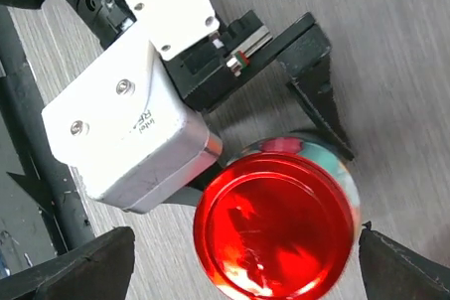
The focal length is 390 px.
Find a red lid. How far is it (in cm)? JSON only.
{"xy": [273, 226], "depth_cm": 14.6}
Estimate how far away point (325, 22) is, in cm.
25.5
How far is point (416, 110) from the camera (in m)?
0.253
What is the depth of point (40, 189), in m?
0.333
